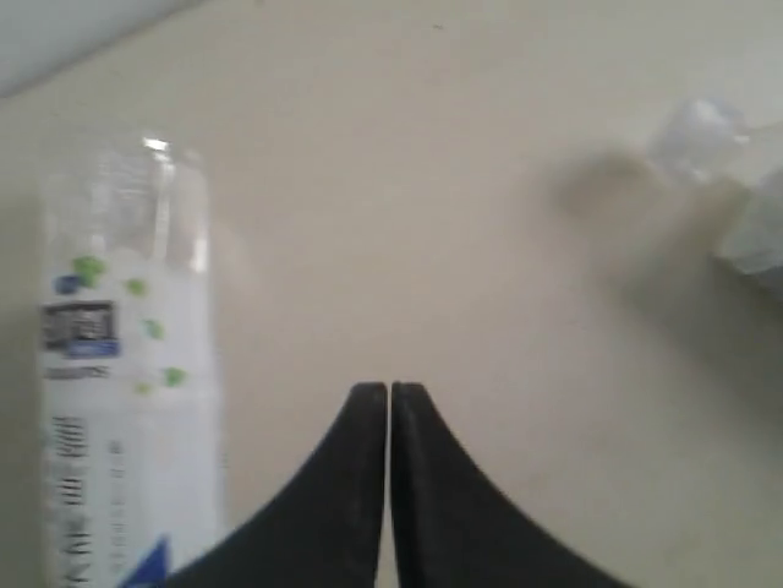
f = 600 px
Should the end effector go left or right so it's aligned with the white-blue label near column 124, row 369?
left
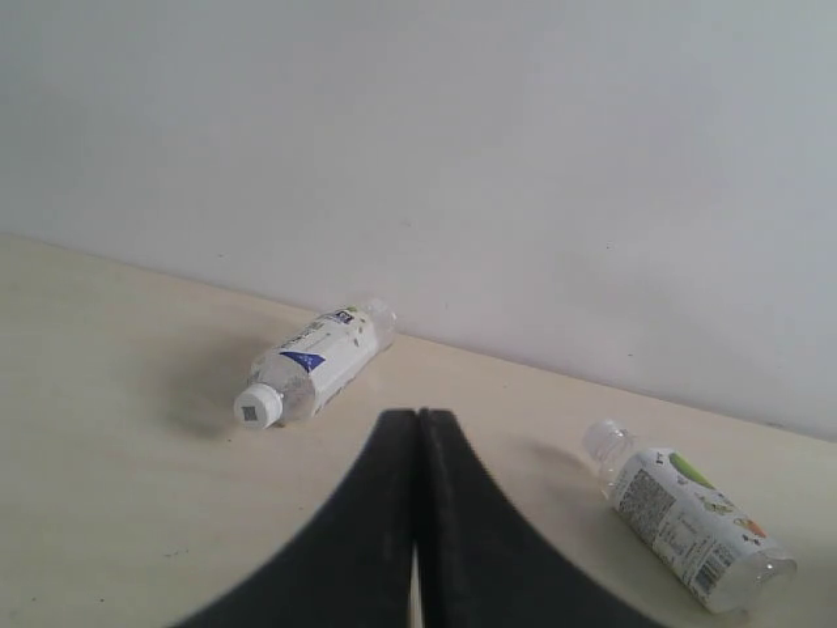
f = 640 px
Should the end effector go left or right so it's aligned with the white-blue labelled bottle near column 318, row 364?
left
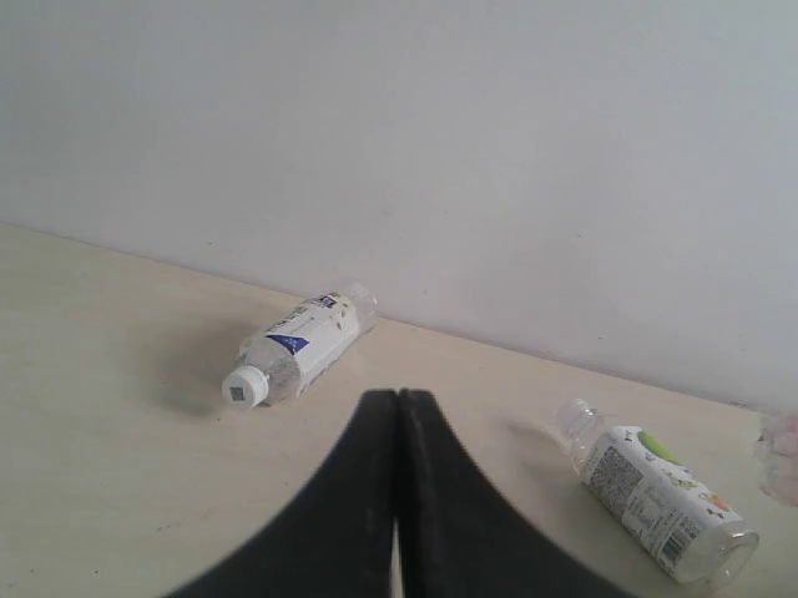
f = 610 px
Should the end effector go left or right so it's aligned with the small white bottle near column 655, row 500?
right
